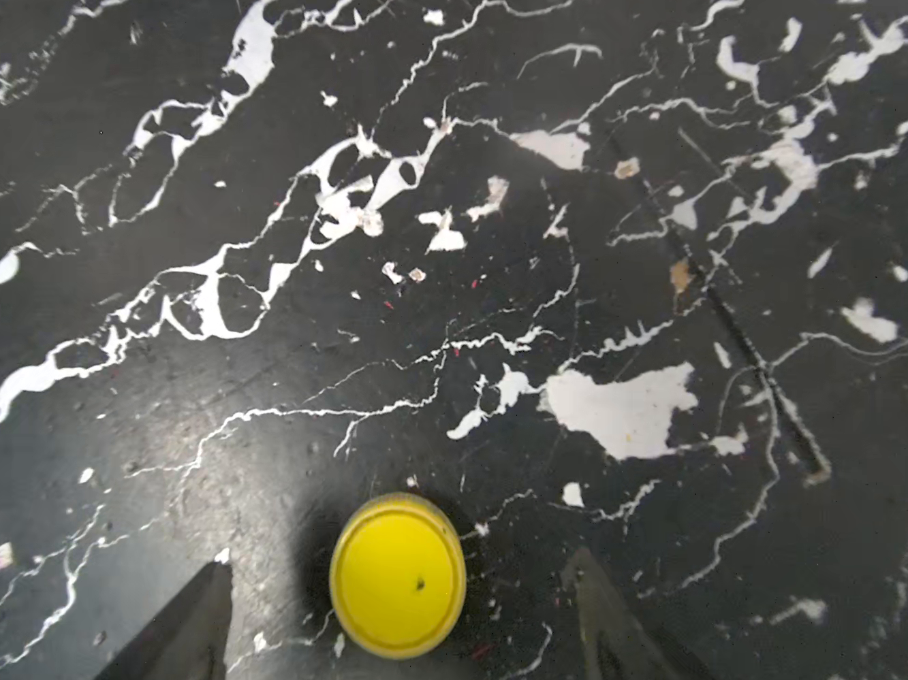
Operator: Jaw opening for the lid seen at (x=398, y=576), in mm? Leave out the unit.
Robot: 33
